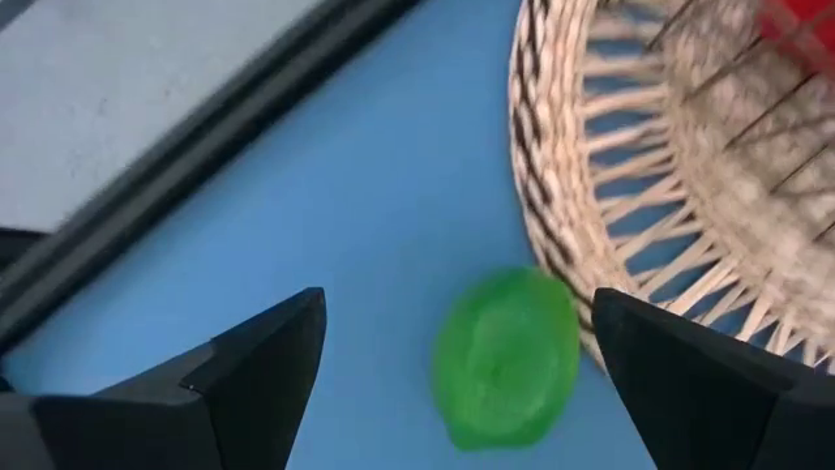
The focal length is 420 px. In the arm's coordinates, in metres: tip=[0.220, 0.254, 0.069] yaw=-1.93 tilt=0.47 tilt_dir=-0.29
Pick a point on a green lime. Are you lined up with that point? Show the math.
Green lime: pixel (506, 355)
Where the gripper would land: (452, 305)
Gap right in the picture ≈ 0.018 m
Gap up in the picture ≈ -0.018 m
Picture right, in the arm's axes = (cos(yaw), sin(yaw)) = (cos(-1.93), sin(-1.93)) = (-0.352, -0.936)
Picture up, in the arm's axes = (-sin(yaw), cos(yaw)) = (0.936, -0.352)
Move = gap right × picture right + gap up × picture up = 0.018 × (-0.352, -0.936) + (-0.018) × (0.936, -0.352) = (-0.023, -0.011) m
Target = tip + move = (0.220, 0.254) + (-0.023, -0.011) = (0.197, 0.243) m
Length of the move = √((-0.023)² + (-0.011)²) = 0.025 m
Lined up (within 0.02 m)? 0.025 ≥ 0.02, so no
